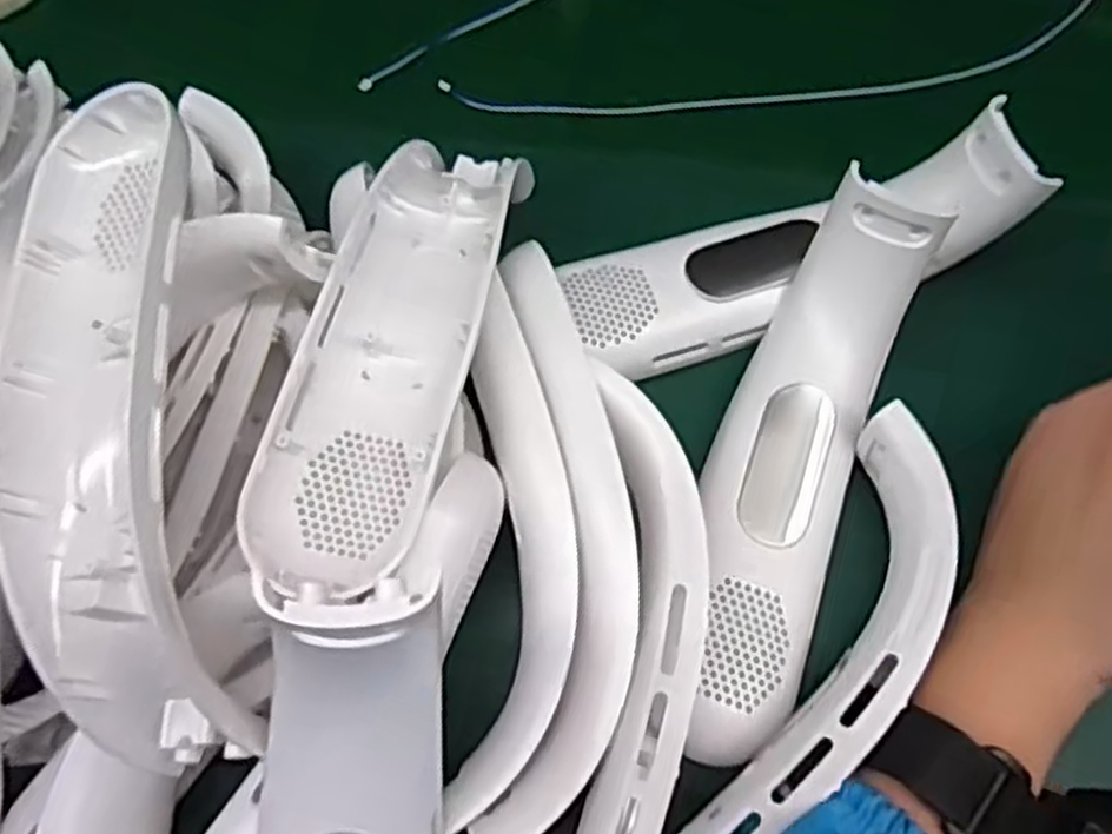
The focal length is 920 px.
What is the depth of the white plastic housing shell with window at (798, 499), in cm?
30.8
